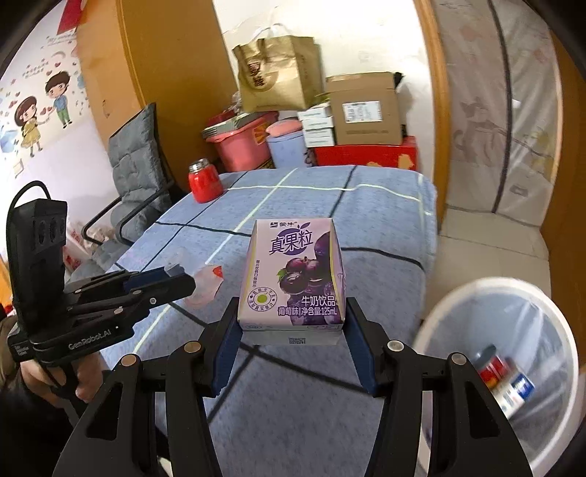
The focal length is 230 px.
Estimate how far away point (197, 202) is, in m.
0.56
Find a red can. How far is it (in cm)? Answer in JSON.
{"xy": [206, 186], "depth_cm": 52.2}
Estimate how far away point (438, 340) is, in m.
0.19
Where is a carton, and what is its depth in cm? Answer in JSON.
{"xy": [292, 288], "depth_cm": 10.8}
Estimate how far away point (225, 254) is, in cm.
34.7
